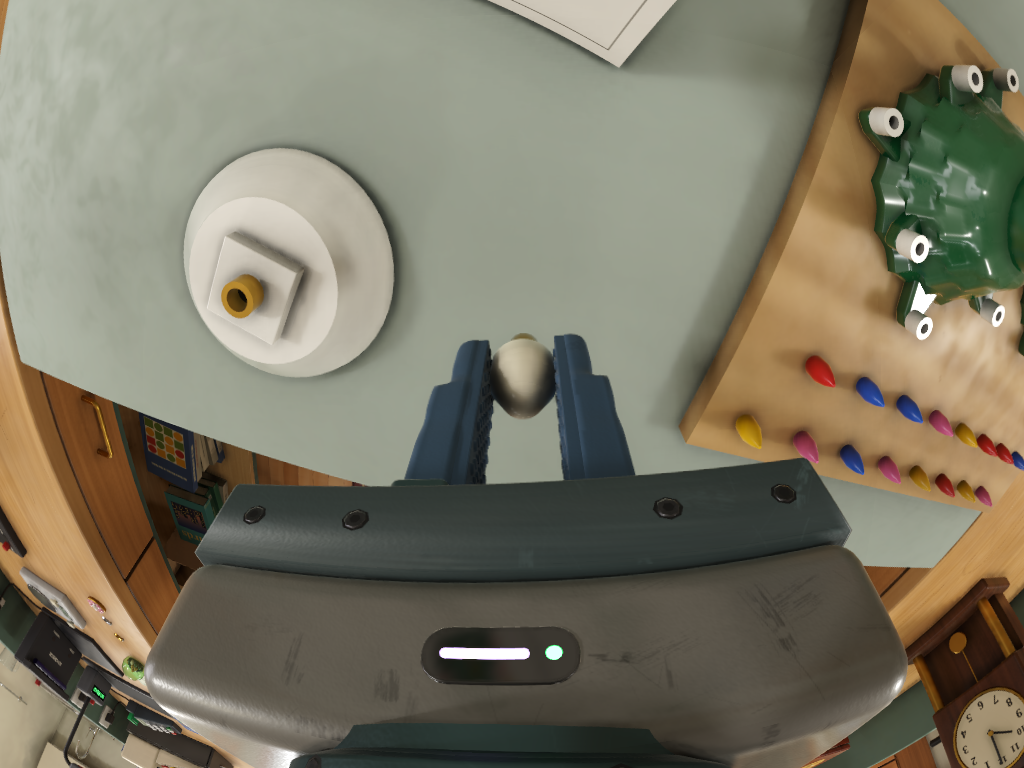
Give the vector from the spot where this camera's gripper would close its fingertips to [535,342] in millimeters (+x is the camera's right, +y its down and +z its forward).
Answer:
(4, -6, -10)

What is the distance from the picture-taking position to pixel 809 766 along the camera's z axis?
0.66 m

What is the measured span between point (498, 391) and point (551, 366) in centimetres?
1.9

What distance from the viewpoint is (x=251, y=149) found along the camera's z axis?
204mm

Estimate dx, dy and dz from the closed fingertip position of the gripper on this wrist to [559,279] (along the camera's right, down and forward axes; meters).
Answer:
(0.021, -0.047, 0.077)

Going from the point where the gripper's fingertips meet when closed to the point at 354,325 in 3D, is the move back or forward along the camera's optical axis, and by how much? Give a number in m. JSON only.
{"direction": "forward", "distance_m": 0.074}

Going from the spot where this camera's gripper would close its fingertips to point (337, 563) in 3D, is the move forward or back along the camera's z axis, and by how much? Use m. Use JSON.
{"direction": "back", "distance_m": 0.099}

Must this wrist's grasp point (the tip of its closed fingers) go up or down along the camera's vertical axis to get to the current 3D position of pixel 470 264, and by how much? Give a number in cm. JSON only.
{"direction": "up", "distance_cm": 5.4}

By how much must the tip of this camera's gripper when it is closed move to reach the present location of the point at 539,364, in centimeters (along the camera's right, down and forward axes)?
(0.4, 0.2, -1.9)

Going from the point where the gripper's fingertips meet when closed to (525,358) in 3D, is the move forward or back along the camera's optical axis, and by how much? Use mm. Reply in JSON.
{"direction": "back", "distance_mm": 19}

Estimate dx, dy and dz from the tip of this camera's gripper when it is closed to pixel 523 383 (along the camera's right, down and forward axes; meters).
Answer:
(-0.001, 0.007, -0.025)

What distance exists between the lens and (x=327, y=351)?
0.24 metres

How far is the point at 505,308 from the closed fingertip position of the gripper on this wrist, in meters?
0.09

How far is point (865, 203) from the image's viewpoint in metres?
0.19

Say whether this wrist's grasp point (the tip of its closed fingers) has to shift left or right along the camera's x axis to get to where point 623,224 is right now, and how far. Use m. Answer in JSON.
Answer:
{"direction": "right", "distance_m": 0.052}

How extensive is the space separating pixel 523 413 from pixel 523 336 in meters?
0.04

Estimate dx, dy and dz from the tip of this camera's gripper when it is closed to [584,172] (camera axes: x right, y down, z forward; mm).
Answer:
(31, -96, 48)

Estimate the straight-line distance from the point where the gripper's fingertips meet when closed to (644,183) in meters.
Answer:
0.12

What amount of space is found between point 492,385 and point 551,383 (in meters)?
0.02

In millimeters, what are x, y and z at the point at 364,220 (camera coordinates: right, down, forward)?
(-73, -80, 214)
